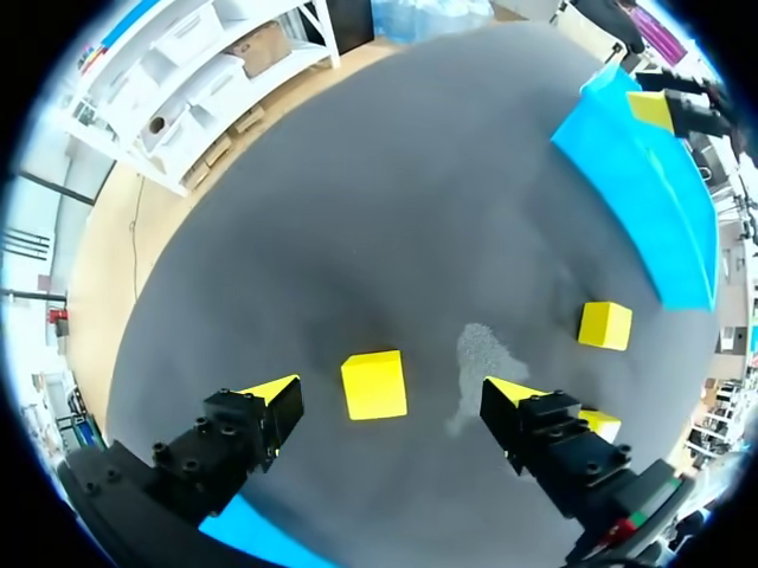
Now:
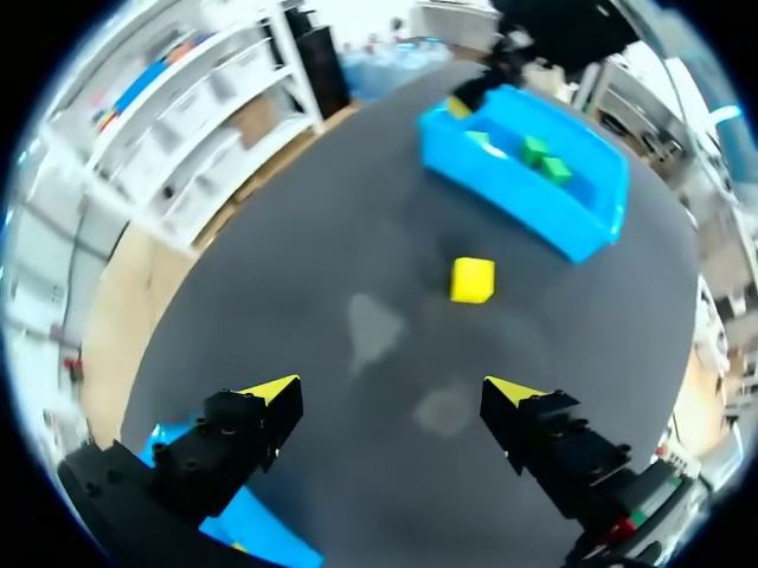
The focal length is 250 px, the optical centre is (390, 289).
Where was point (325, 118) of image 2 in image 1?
[341, 53]
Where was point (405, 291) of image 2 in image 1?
[532, 327]
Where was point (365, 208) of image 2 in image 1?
[480, 182]
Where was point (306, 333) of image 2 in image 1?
hidden
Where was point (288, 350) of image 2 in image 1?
hidden
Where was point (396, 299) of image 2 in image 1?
[520, 338]
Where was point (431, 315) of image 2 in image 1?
[554, 360]
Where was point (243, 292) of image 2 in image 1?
[261, 296]
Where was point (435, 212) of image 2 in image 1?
[566, 214]
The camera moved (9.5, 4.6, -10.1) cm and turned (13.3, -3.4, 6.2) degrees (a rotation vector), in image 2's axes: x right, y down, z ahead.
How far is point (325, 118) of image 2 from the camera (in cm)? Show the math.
Same point in image 1: (341, 53)
Lens distortion: too large to triangulate
Depth ≈ 138.2 cm
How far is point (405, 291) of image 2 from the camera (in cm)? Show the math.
Same point in image 1: (532, 327)
Lens distortion: too large to triangulate
Depth ≈ 23.5 cm
